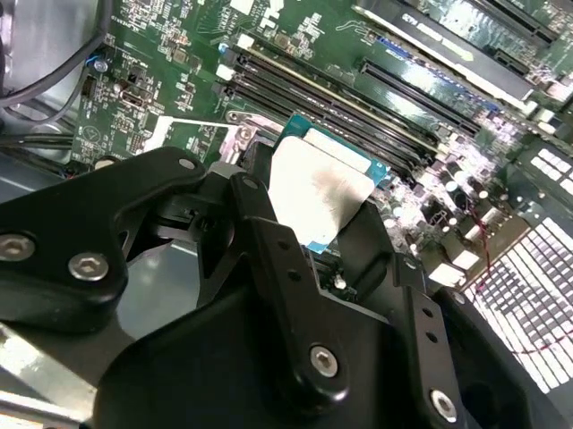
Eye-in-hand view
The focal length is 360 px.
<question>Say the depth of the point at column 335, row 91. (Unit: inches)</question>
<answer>8.9 in.</answer>
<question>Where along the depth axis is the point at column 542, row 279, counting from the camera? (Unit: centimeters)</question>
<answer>21.7 cm.</answer>
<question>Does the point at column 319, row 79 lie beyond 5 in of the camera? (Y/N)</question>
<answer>Y.</answer>
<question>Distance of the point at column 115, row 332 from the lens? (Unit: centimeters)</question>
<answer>6.6 cm.</answer>
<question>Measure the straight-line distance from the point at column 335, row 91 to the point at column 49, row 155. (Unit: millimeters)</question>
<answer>228 mm.</answer>
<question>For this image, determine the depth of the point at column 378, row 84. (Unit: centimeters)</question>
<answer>22.4 cm.</answer>
